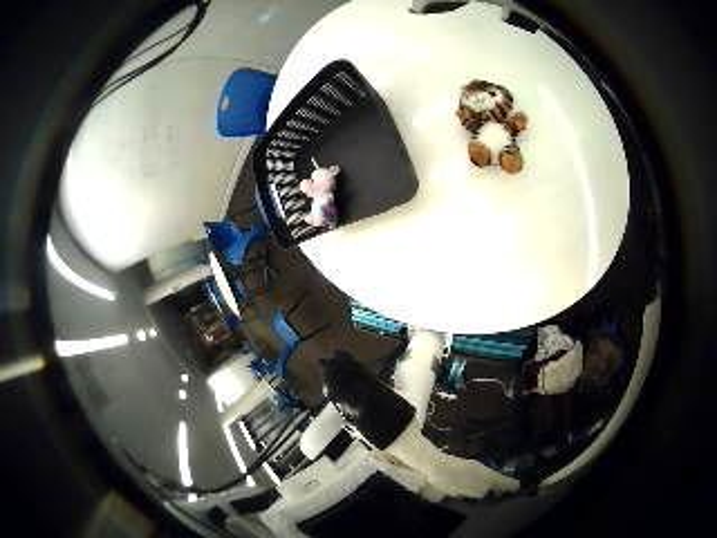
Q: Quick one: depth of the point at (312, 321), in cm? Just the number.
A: 233
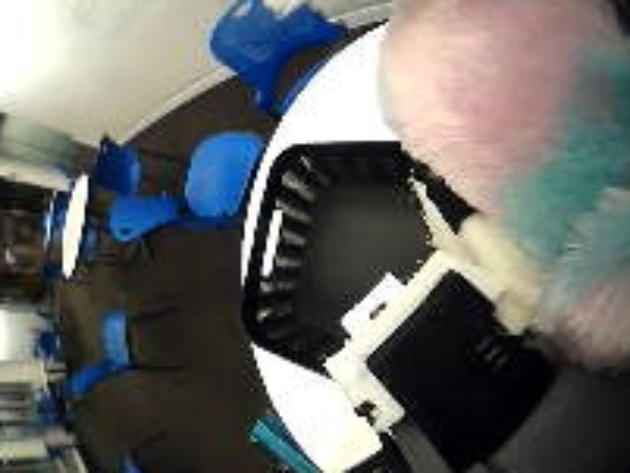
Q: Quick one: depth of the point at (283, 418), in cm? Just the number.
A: 40
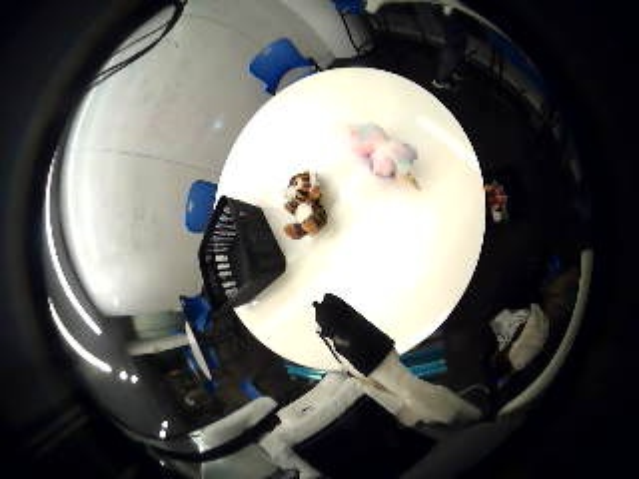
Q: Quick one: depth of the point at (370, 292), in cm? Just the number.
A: 29
